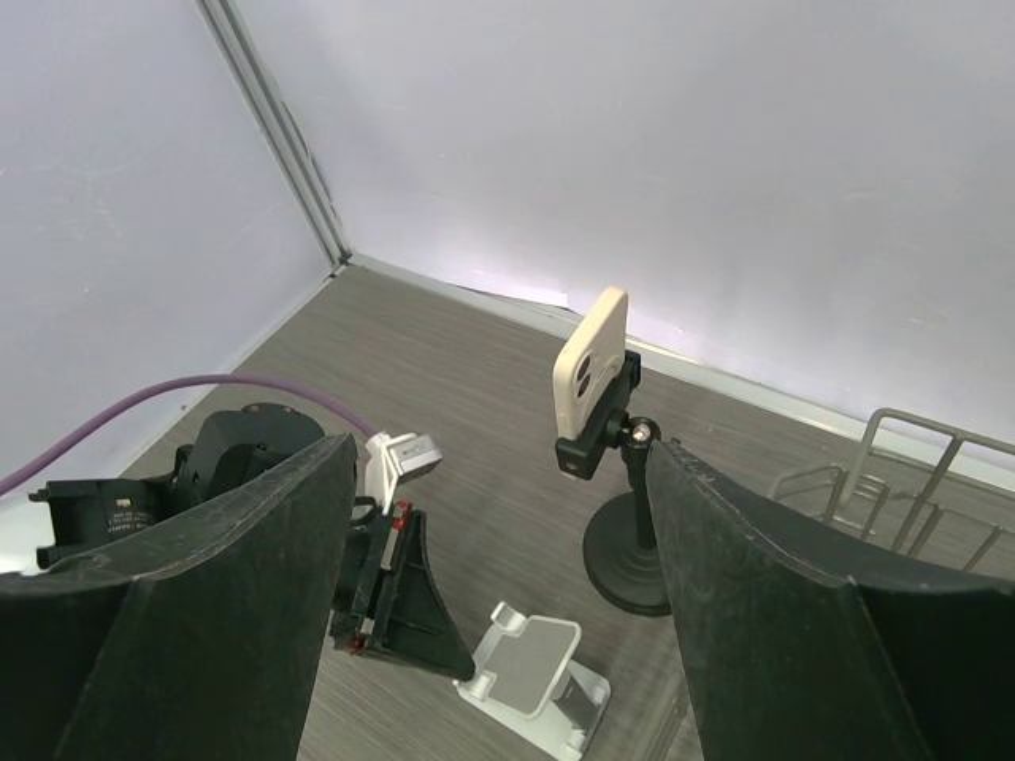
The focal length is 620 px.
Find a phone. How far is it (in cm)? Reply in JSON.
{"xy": [590, 360], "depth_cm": 36.1}
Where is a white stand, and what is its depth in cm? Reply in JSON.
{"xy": [547, 698], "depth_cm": 37.1}
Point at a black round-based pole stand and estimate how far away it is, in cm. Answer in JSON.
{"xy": [619, 547], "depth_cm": 52.8}
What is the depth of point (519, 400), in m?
0.67
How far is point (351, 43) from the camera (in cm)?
64.5
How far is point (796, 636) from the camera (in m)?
0.07
